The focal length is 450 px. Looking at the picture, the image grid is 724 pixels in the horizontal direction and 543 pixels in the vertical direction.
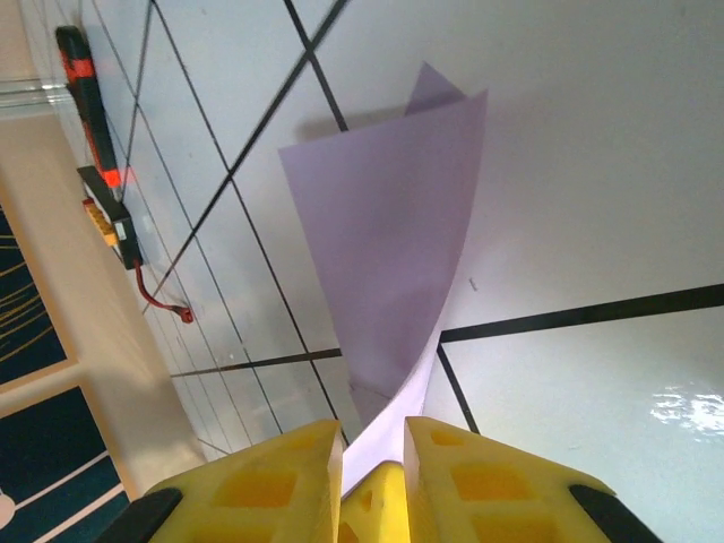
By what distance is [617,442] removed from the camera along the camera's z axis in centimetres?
10.4

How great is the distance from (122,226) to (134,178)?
3.59 inches

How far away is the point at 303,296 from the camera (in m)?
0.21

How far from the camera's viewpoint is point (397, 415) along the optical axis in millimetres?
148

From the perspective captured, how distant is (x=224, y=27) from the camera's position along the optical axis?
0.18 metres

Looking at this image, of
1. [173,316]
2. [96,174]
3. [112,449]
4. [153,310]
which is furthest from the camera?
[112,449]

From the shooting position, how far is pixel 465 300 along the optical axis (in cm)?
12.7

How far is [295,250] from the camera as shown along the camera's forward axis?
19.8 cm

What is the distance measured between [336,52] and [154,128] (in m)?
0.21

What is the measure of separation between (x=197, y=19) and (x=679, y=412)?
222 millimetres

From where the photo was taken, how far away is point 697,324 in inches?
3.23

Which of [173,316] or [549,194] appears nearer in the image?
[549,194]

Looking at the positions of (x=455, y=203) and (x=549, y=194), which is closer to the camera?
(x=549, y=194)

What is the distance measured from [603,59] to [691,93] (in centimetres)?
1.6

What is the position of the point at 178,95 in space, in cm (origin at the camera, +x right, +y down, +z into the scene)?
(-10.1, -9.9, 24.4)

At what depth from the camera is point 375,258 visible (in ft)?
0.51

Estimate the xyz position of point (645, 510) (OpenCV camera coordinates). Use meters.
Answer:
(0.067, 0.055, 0.104)

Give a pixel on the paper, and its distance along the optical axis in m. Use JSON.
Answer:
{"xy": [390, 249], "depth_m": 0.145}
